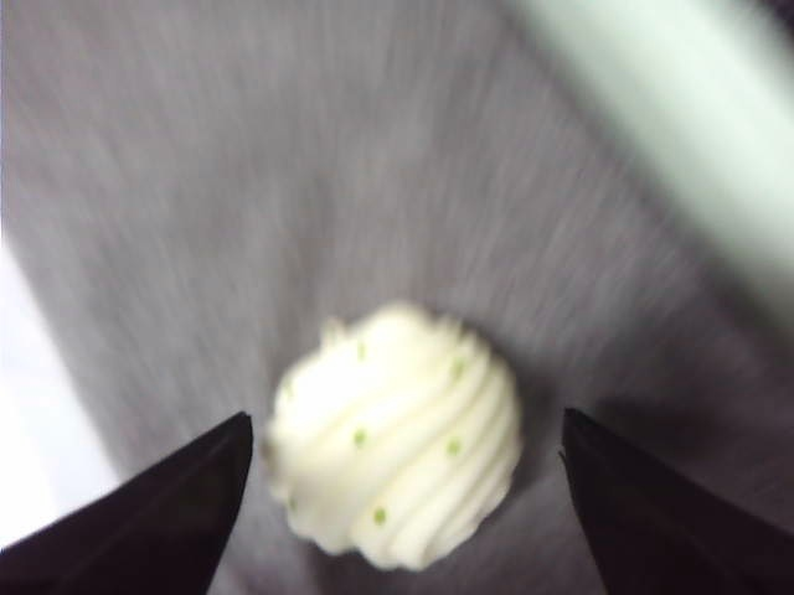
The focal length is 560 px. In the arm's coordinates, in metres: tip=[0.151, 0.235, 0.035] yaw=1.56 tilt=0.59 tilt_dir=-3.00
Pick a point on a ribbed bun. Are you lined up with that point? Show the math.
Ribbed bun: at (395, 434)
Where the gripper would land: (411, 429)
Offset right in the image ≈ -0.002 m
Offset up in the image ≈ -0.001 m
Image right, in the arm's axes = (cos(yaw), sin(yaw)) = (cos(1.56), sin(1.56)) = (0.011, 1.000)
Image up, in the arm's axes = (-sin(yaw), cos(yaw)) = (-1.000, 0.011)
Move = offset right × image right + offset up × image up = -0.002 × (0.011, 1.000) + (-0.001) × (-1.000, 0.011) = (0.001, -0.002) m
Goal = tip + move = (0.151, 0.235) + (0.001, -0.002) = (0.152, 0.233) m
Distance to move = √(0.001² + (-0.002)²) = 0.002 m
Lined up (within 0.02 m)? 0.002 < 0.02, so yes
